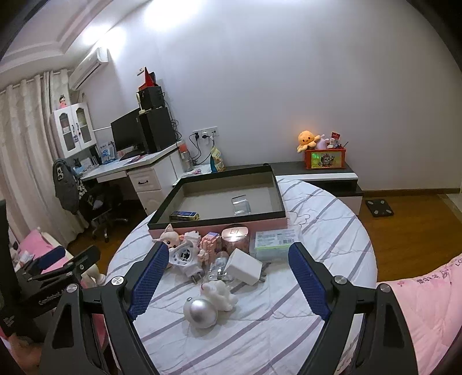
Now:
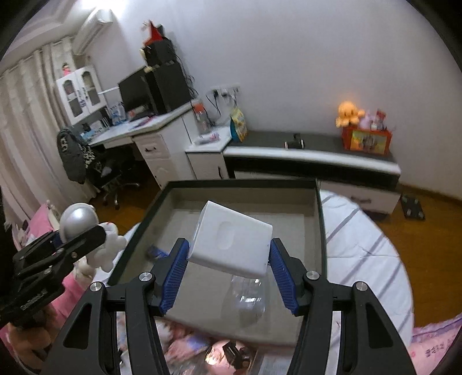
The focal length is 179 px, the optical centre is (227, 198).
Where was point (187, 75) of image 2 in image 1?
[173, 119]
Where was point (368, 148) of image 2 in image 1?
[327, 165]
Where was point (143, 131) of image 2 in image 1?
[137, 165]
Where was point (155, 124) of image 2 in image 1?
[149, 159]
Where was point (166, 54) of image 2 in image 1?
[157, 99]
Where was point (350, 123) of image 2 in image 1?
[308, 146]
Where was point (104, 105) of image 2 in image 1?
[94, 143]
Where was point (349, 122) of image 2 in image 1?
[308, 146]
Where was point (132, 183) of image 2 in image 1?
[120, 218]
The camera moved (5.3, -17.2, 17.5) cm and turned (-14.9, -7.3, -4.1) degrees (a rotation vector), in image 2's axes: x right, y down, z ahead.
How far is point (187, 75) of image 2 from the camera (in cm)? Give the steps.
Same point in image 1: (173, 119)
Lens distortion: too large to triangulate
Estimated depth ≈ 117.6 cm
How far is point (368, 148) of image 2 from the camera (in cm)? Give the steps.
Same point in image 1: (327, 165)
Lens distortion: too large to triangulate
Estimated depth ≈ 81.9 cm
